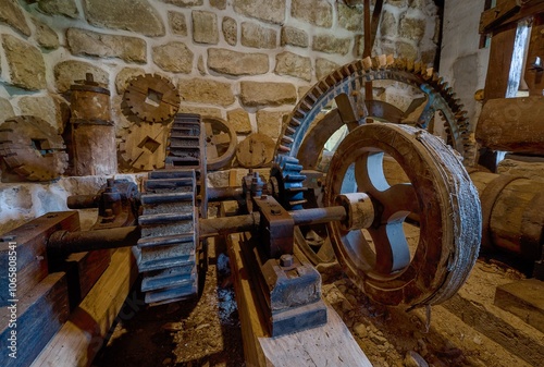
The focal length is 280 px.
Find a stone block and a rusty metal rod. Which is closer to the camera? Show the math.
Stone block: pixel (106, 45), depth ≈ 201.6 cm
Rusty metal rod: pixel (204, 230), depth ≈ 103.6 cm
Comparison: 103.6 < 201.6
Answer: rusty metal rod
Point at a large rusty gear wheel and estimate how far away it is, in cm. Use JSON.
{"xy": [361, 108], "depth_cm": 205.4}
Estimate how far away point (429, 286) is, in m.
0.999
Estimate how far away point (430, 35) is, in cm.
292.3
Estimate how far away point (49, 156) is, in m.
1.687
